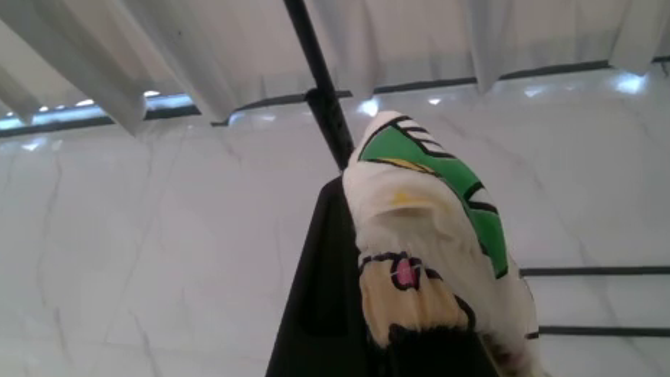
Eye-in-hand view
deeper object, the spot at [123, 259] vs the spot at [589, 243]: The spot at [123, 259].
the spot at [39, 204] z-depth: 6 feet.
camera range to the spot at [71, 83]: 5 feet.
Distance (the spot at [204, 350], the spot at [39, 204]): 3 feet.
